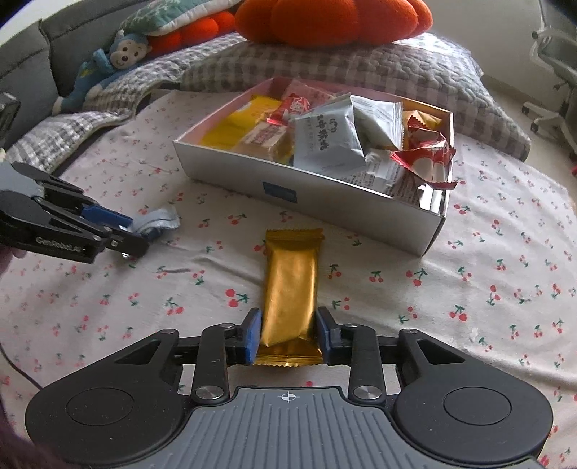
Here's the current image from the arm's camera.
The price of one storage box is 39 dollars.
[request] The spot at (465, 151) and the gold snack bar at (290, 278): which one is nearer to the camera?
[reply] The gold snack bar at (290, 278).
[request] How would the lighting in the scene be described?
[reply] Bright and fairly even
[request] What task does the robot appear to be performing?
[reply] Handling packaged snacks near a box
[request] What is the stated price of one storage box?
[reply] The stated price of one storage box is 39 dollars.
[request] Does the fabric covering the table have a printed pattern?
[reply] Yes, it does.
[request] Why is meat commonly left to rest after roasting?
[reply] Resting allows the juices to redistribute, so that less liquid is lost when the meat is carved.
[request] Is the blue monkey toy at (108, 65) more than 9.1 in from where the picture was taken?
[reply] Yes.
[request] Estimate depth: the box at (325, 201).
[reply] 8.0 in.
